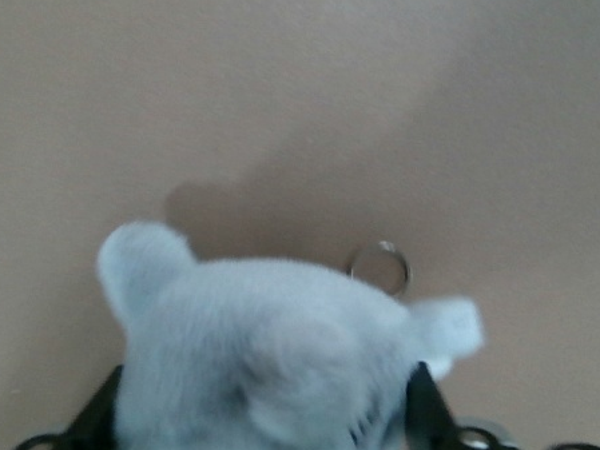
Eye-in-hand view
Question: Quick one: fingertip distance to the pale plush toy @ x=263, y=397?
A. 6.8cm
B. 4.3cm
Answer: B.

